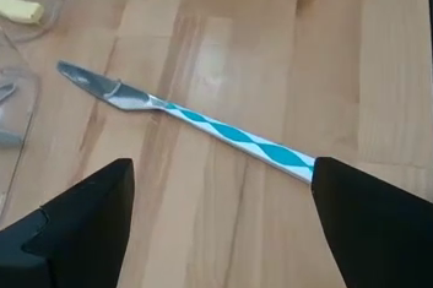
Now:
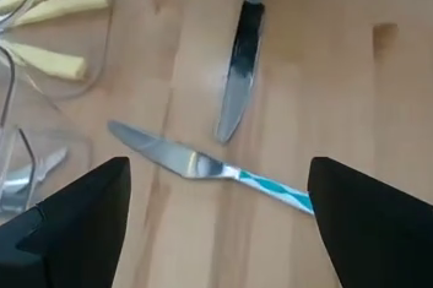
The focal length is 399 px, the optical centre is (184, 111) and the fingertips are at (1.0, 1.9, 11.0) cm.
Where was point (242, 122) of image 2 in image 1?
[176, 63]
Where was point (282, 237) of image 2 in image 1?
[199, 160]
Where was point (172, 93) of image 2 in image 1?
[117, 40]
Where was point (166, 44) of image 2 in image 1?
out of view
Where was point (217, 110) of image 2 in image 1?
[156, 55]
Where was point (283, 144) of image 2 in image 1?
[209, 82]
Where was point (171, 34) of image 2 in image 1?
out of view
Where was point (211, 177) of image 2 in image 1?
[143, 108]
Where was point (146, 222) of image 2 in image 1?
[81, 148]
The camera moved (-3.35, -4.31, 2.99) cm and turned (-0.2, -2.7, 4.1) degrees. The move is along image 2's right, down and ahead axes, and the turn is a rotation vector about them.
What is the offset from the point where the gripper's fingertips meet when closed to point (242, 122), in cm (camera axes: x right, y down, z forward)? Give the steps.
In image 1: (176, 63)
Lens distortion: small
With the camera's turn undone = (176, 63) rotated by (0.2, 2.7, -4.1) degrees = (191, 62)
Disparity in y = 62 - 122 = -60 px
Pixels from centre = 62 - 111 = -49 px
Depth = (focal length × move down - pixels from centre × move ahead) / disparity = (399 × (-4.31) - (-49) × 2.99) / (-60) = (-1719.69 - (-146.51)) / (-60) = -1573.18 / (-60) = 26.2 cm
Right of the camera = (x - centre x) × depth / focal length = (242 - 184) × 26.2 / 399 = 3.8 cm
Down from the camera = (y - centre y) × depth / focal length = (122 - 111) × 26.2 / 399 = 0.7 cm
Offset = (right, down, depth) - fingertips = (3.8, 0.7, 26.2) - (1.0, 1.9, 11.0) = (2.8, -1.2, 15.2) cm
Between the fingers? no
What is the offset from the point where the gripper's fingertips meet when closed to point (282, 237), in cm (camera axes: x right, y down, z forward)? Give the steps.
In image 1: (199, 160)
Lens distortion: small
With the camera's turn undone = (199, 160) rotated by (0.2, 2.7, -4.1) degrees = (221, 157)
Disparity in y = 157 - 237 = -80 px
Pixels from centre = 157 - 111 = 46 px
Depth = (focal length × move down - pixels from centre × move ahead) / disparity = (399 × (-4.31) - 46 × 2.99) / (-80) = (-1719.69 - 137.54) / (-80) = -1857.23 / (-80) = 23.2 cm
Right of the camera = (x - centre x) × depth / focal length = (282 - 184) × 23.2 / 399 = 5.7 cm
Down from the camera = (y - centre y) × depth / focal length = (237 - 111) × 23.2 / 399 = 7.3 cm
Offset = (right, down, depth) - fingertips = (5.7, 7.3, 23.2) - (1.0, 1.9, 11.0) = (4.7, 5.4, 12.2) cm
Between the fingers? no
